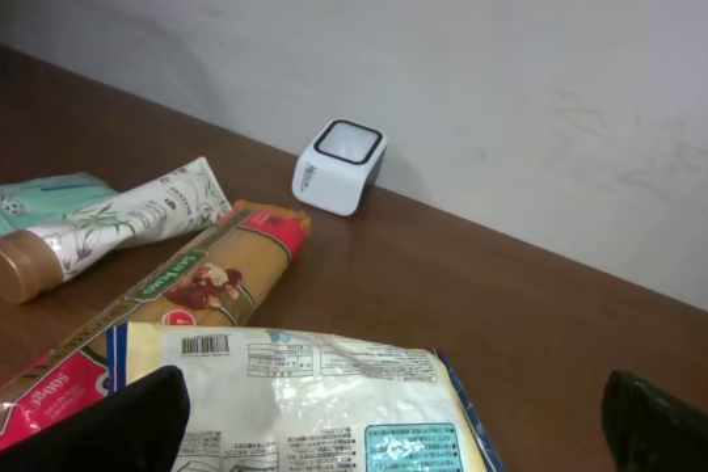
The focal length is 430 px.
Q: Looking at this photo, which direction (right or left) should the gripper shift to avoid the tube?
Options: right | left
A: right
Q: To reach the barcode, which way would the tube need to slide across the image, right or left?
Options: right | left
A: right
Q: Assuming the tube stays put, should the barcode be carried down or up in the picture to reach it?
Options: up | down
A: up
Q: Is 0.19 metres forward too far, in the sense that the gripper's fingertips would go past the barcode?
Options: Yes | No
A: Yes
